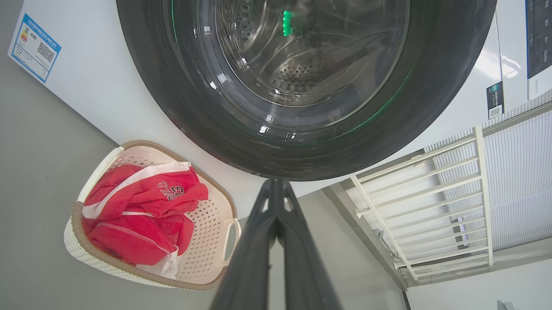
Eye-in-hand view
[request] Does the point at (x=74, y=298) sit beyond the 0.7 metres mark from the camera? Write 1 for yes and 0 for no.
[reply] 0
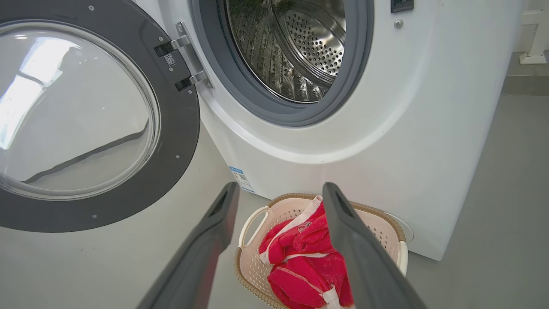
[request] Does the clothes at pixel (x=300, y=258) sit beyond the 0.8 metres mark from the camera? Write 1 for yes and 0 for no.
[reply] 0
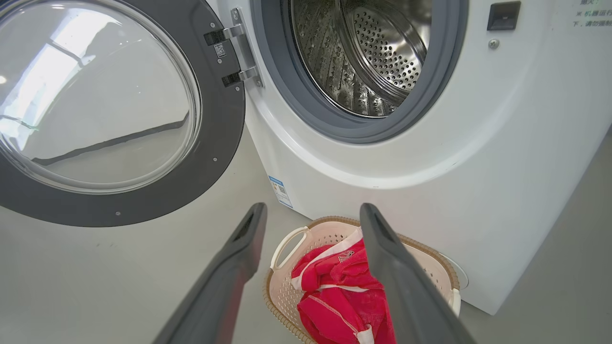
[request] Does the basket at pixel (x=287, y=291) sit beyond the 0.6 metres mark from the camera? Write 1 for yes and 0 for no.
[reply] 0
